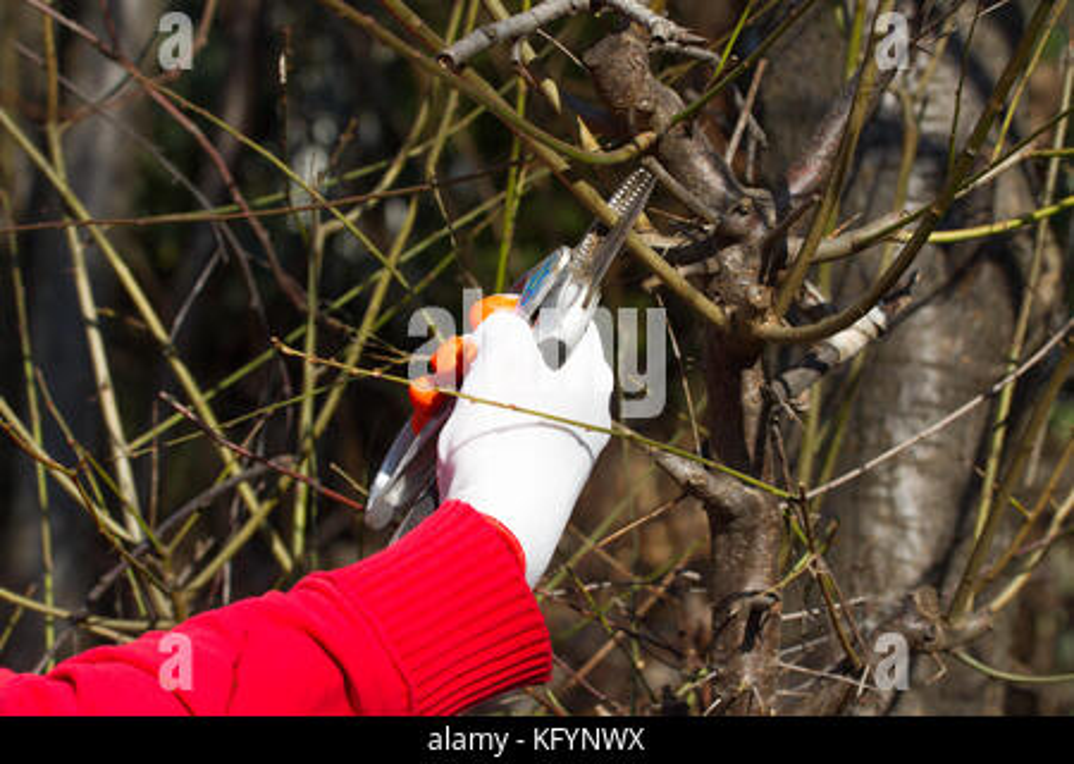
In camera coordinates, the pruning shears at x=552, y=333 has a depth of 32.5 in.
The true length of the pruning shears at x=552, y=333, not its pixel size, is 8.7 in.
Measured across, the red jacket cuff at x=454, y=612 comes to 3.2 in.
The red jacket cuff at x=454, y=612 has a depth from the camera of 29.2 in.
